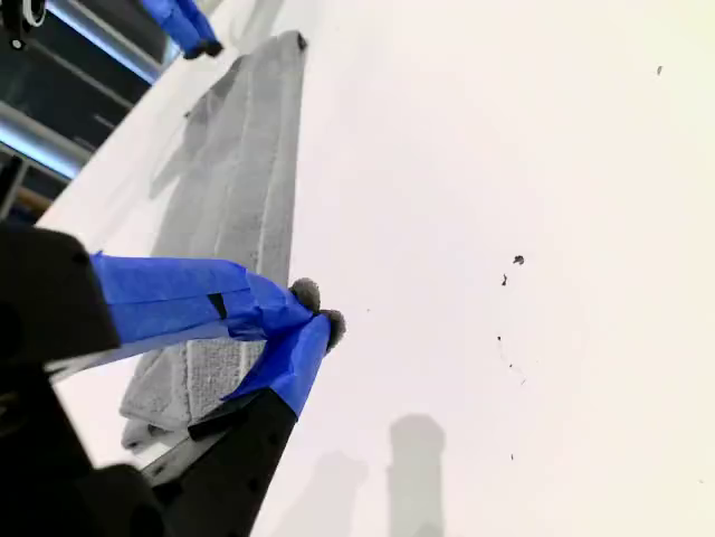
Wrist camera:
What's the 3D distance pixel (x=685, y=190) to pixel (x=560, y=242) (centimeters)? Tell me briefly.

About 3.8 centimeters apart.

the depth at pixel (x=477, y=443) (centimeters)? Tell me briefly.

Roughly 15.7 centimeters.

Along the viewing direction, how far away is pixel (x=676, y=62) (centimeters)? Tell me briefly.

17.2 centimeters from the camera.

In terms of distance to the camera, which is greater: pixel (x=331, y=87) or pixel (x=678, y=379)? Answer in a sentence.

It's pixel (x=331, y=87).

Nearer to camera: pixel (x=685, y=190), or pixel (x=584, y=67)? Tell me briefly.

pixel (x=685, y=190)

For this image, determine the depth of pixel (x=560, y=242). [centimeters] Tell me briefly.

Around 17.0 centimeters.

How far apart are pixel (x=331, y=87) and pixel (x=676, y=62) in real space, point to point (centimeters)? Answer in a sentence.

The distance is about 21.5 centimeters.

